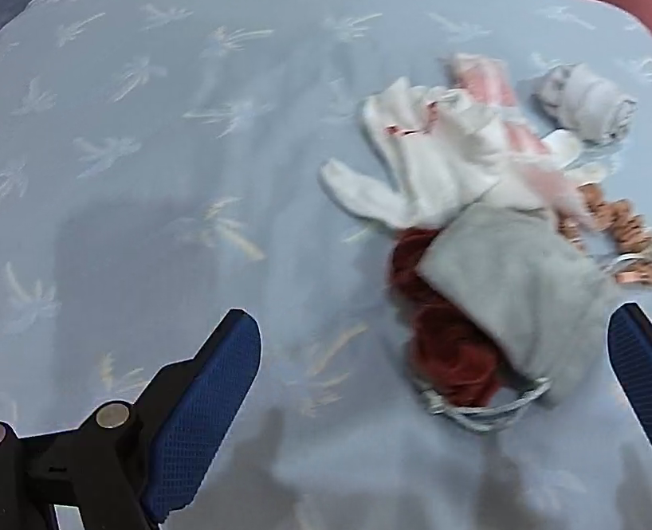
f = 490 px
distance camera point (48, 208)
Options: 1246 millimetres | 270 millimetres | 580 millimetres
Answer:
270 millimetres
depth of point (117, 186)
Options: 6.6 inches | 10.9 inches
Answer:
10.9 inches
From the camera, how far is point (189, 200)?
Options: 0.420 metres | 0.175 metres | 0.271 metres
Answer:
0.271 metres
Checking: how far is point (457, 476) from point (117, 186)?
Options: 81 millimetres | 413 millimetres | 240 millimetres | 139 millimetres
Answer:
240 millimetres
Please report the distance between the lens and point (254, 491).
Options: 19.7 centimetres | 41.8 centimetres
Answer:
19.7 centimetres
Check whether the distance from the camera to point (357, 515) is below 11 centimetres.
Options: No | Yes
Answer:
No
